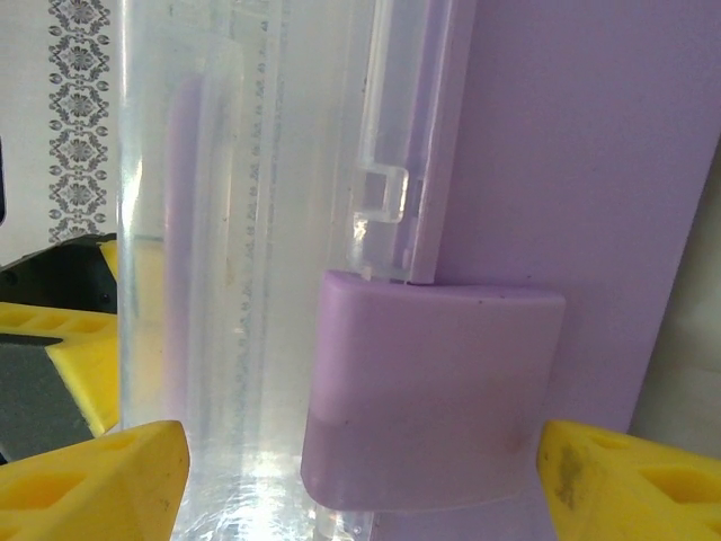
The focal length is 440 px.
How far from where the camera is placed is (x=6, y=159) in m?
0.579

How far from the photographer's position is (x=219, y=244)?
0.102 metres

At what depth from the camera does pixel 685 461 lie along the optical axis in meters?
0.071

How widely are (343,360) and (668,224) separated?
0.087 m

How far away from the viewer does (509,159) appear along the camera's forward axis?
93mm

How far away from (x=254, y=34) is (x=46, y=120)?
0.650 meters

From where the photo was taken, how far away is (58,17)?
0.566 m

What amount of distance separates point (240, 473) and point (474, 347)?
7.1 cm

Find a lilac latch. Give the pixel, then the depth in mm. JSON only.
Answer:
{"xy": [428, 384], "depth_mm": 85}

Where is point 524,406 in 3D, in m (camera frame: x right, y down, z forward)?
(0.036, 0.029, 0.097)

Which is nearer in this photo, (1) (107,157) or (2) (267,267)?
(2) (267,267)

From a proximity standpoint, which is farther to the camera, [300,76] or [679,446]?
[679,446]

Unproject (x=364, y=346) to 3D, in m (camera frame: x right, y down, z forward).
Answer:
(0.001, 0.013, 0.079)

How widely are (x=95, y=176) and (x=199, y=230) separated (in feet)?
2.036

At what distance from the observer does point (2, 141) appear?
57.4 cm

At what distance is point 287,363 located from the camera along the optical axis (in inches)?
4.26

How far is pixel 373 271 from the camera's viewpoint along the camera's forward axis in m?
0.087

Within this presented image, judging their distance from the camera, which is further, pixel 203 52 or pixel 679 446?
pixel 679 446
